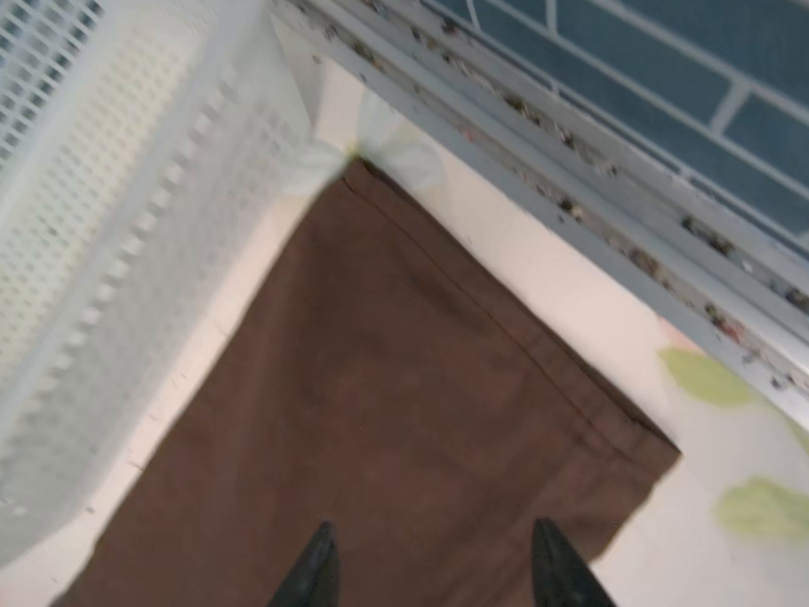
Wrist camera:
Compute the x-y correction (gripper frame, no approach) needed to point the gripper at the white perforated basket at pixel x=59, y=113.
left: 268 mm; up: 59 mm

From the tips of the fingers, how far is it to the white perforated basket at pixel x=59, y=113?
approx 390 mm

